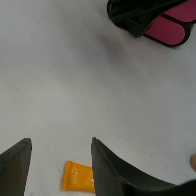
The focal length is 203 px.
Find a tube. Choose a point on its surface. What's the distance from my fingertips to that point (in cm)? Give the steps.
Where the fingertips would meet: at (60, 144), depth ≈ 14.9 cm
Tube: at (78, 178), depth ≈ 29.9 cm
Ahead = object depth - fingertip depth = 29.9 - 14.9 = 15.0 cm
Right of the fingertips ≈ 2.0 cm
Down from the fingertips ≈ 6.7 cm
Total distance = √(ahead² + right² + down²) = √(15.0² + 2.0² + 6.7²) = 16.5 cm
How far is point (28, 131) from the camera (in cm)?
34.1
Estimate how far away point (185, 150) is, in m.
0.351
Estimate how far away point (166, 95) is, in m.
0.405
